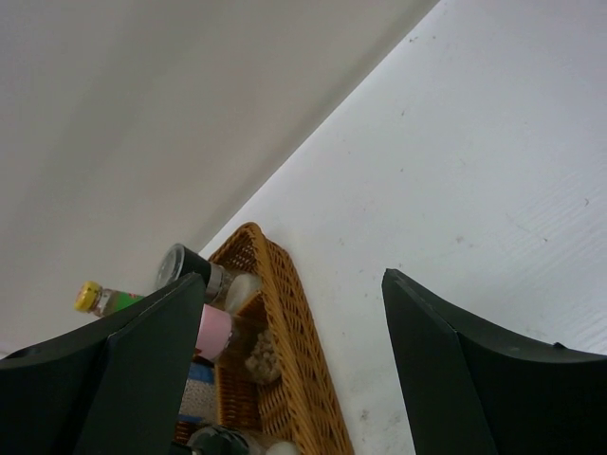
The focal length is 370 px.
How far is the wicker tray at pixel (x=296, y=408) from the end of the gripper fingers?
18.2cm
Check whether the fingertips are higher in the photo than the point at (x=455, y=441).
yes
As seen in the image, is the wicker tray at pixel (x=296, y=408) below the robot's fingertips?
yes
